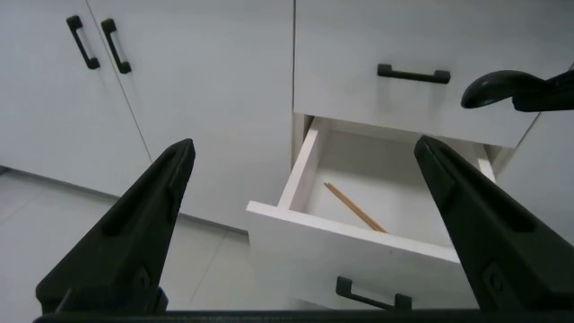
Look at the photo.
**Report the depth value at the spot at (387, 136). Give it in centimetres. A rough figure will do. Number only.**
73

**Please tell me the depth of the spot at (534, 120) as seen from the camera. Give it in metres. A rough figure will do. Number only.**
0.45

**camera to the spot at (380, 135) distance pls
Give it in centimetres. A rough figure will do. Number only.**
73

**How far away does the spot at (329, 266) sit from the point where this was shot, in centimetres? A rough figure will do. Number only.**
42

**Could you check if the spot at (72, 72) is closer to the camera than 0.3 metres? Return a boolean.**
false

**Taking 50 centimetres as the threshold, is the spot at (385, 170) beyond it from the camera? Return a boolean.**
true

